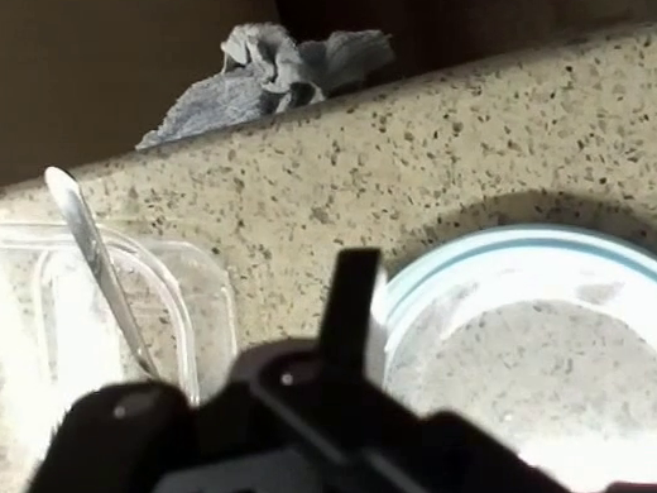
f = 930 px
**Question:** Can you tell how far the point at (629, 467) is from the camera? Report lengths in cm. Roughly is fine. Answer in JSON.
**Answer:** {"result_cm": 38}

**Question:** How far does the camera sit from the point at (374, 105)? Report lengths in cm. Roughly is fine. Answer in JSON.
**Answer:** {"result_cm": 39}

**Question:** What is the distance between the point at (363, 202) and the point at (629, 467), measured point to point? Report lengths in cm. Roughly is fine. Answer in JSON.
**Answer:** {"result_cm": 16}

